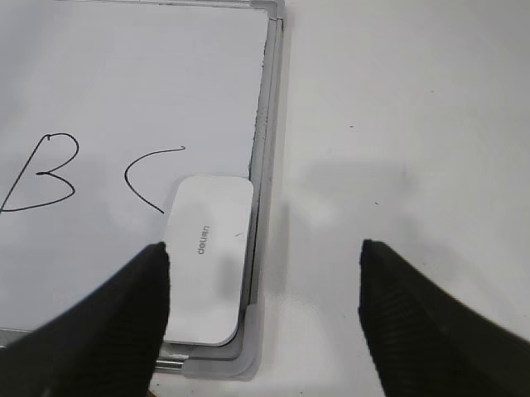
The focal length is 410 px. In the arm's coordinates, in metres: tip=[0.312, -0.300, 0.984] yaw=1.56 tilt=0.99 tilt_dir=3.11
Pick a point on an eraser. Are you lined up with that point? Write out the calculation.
Eraser: at (208, 256)
Where the gripper would land if lowered vertically: (253, 367)
Offset right in the picture ≈ -0.032 m
Offset up in the picture ≈ 0.071 m
Picture right, in the arm's axes = (cos(yaw), sin(yaw)) = (cos(1.56), sin(1.56)) = (0.011, 1.000)
Picture up, in the arm's axes = (-sin(yaw), cos(yaw)) = (-1.000, 0.011)
Move = offset right × picture right + offset up × picture up = -0.032 × (0.011, 1.000) + 0.071 × (-1.000, 0.011) = (-0.071, -0.031) m
Goal = tip + move = (0.312, -0.300) + (-0.071, -0.031) = (0.241, -0.331) m
Distance to move = √((-0.071)² + (-0.031)²) = 0.077 m
Lined up (within 0.02 m)? 0.077 ≥ 0.02, so no
